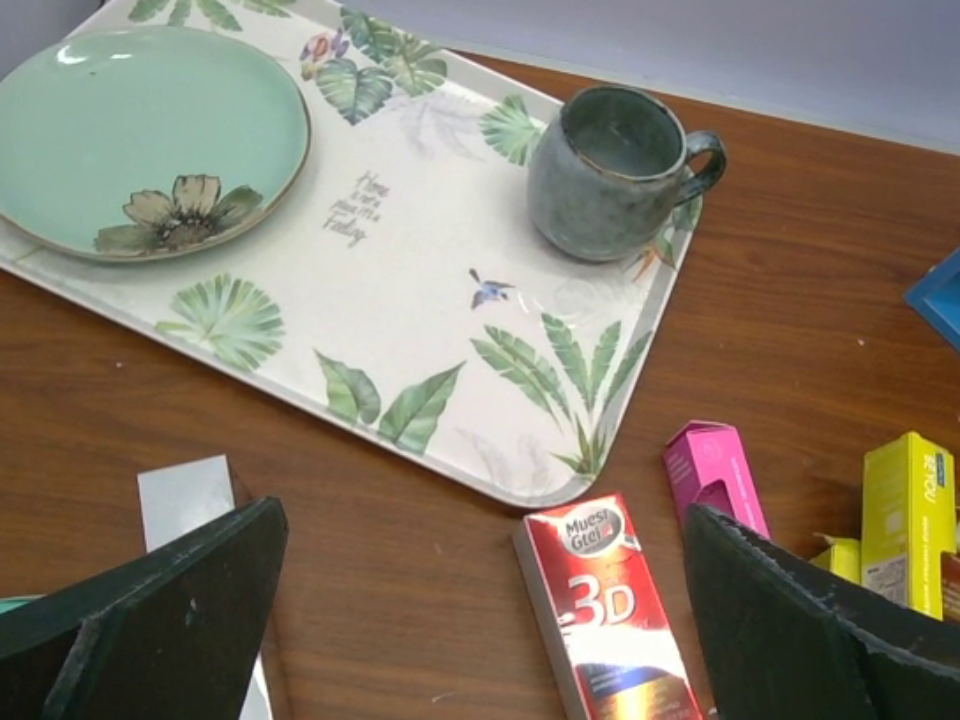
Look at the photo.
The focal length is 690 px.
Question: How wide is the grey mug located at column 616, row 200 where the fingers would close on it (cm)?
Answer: 8.9

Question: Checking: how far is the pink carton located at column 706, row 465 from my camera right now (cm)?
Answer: 39.0

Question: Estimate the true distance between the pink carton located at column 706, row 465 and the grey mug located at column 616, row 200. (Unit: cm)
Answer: 16.3

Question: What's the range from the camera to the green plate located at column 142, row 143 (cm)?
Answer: 44.1

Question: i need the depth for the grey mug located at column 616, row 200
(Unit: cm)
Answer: 40.6

